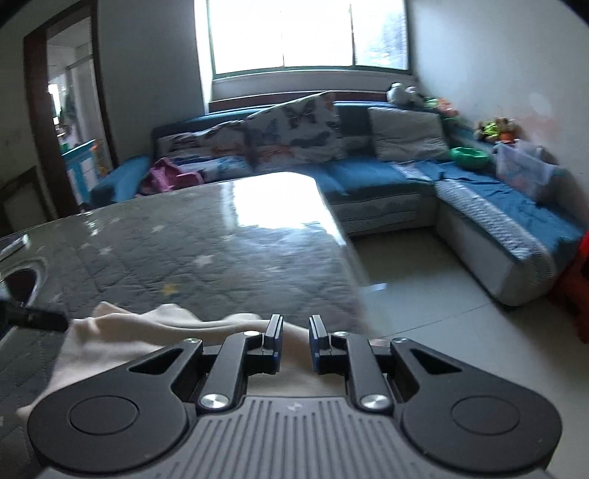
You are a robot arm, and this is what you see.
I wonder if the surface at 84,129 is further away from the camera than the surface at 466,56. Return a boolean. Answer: true
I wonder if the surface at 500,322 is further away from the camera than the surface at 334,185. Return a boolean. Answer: false
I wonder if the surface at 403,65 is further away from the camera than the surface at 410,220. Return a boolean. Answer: true
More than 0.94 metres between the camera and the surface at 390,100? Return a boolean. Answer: true
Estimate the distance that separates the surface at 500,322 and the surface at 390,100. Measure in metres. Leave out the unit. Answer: 1.75
